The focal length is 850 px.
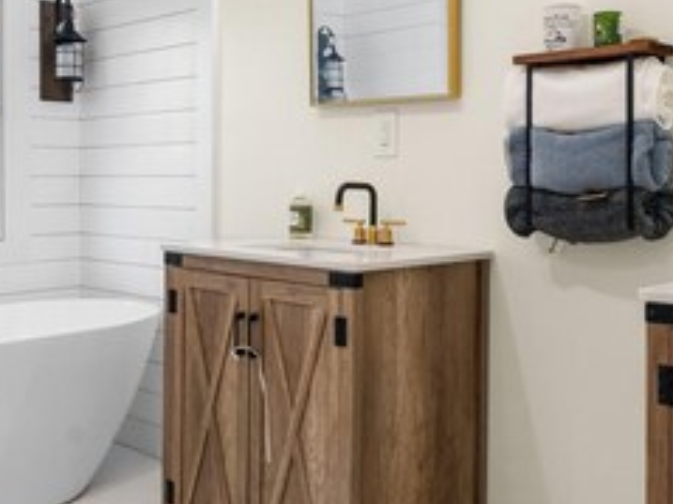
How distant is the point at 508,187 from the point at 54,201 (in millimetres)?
2780

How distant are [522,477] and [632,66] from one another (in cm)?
120

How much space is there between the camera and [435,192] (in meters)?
2.62

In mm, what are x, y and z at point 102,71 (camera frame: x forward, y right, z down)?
(4295, -1117, -895)

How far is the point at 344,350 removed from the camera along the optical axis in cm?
214

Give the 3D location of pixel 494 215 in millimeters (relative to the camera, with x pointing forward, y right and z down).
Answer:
(2435, 466, -109)

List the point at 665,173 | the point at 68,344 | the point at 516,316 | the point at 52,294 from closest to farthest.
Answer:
the point at 665,173, the point at 516,316, the point at 68,344, the point at 52,294

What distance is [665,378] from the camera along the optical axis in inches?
59.1

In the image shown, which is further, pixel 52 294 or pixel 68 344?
pixel 52 294

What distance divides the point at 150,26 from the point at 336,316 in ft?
7.61

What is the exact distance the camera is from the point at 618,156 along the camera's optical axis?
1.93 m

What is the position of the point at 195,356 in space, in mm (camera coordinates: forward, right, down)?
(2716, -412, 308)

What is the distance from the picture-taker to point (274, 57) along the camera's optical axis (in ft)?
10.6

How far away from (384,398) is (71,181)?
2796 mm

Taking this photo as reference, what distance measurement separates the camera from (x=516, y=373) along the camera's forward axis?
2406mm

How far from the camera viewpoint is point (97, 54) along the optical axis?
14.2 ft

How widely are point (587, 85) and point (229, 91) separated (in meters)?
1.83

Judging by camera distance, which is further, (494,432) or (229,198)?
(229,198)

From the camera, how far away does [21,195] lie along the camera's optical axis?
14.2 ft

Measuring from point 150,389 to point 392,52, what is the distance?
6.81 ft

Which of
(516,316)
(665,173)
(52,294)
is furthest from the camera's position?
(52,294)

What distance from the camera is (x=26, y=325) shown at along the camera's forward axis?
409cm

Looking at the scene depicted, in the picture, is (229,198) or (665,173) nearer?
(665,173)
